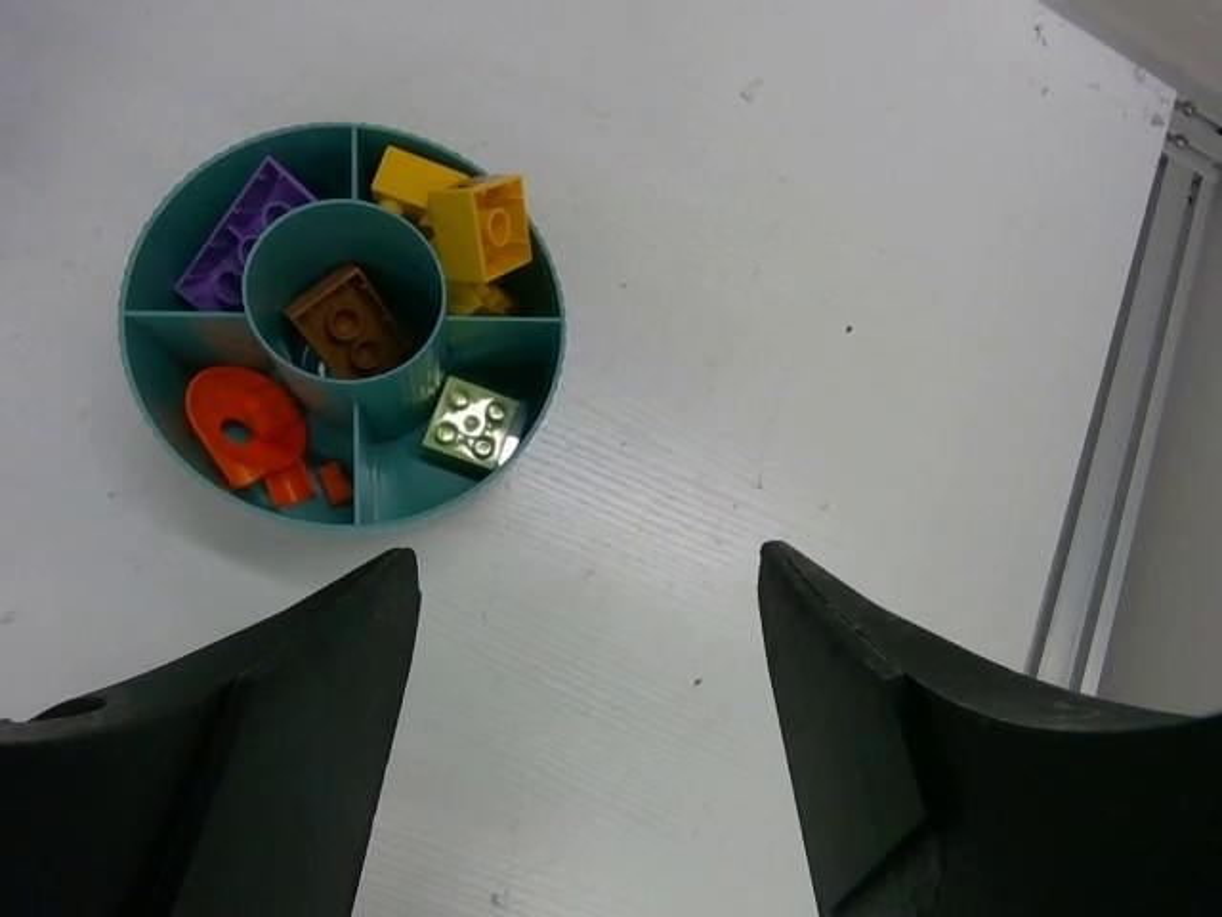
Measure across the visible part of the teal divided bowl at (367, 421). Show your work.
True size ≈ 14.8 cm
Opposite edges: (119, 326), (564, 326)
Size in pixels = 564 − 119 = 445 px
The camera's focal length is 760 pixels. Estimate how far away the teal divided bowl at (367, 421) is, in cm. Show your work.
Depth = focal length × true size ÷ size in pixels = 760 × 14.8 ÷ 445 = 25.3 cm
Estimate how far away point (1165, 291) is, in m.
0.50
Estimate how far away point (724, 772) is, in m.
0.36
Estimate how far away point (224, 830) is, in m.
0.07
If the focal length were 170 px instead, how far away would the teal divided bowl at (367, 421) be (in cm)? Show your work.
Depth = focal length × true size ÷ size in pixels = 170 × 14.8 ÷ 445 = 5.7 cm
